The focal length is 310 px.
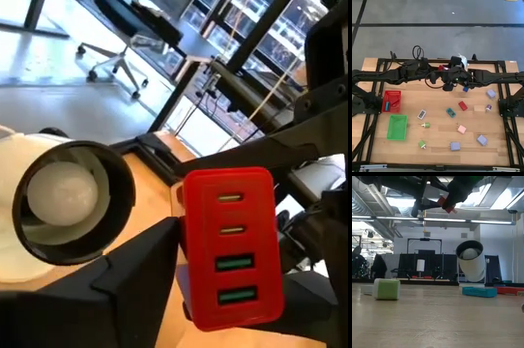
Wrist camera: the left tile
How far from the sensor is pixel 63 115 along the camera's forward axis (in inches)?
88.17

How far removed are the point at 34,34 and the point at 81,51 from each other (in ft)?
1.35

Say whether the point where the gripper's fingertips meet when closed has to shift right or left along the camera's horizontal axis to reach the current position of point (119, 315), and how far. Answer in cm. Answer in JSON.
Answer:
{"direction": "left", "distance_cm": 3.7}

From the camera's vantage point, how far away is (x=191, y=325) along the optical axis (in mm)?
422

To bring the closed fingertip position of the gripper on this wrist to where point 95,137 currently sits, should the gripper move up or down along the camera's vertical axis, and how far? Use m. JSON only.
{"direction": "up", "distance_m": 0.268}

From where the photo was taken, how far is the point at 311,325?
0.353 feet

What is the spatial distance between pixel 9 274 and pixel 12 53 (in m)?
2.52

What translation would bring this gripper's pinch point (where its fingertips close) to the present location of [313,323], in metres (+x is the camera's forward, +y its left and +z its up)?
(0.001, -0.025, -0.035)

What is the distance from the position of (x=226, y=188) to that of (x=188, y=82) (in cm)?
226.6

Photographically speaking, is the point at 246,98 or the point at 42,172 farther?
the point at 246,98

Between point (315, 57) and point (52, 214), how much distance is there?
24.2 cm

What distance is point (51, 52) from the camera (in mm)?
2804

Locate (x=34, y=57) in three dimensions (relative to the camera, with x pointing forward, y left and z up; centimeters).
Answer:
(258.3, 105.8, 89.6)

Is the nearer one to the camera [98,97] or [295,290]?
[295,290]

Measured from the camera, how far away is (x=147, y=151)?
657 millimetres

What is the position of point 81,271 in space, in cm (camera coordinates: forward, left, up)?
(7.1, 2.0, -2.1)

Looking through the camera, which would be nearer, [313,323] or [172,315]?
[313,323]

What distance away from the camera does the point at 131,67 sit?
3185 millimetres

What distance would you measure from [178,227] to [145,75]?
11.105ft

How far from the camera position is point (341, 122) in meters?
0.11

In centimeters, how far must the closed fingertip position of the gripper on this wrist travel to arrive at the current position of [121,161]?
21.2

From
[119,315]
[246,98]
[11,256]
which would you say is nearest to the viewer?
[119,315]

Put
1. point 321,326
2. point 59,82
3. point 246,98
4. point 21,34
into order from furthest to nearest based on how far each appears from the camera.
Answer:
point 21,34 > point 59,82 > point 246,98 > point 321,326

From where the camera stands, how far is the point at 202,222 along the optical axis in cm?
8.9

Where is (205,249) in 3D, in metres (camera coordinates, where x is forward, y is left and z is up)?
(0.088, -0.009, -0.021)

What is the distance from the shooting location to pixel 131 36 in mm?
2630

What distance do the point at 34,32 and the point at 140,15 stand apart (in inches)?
55.61
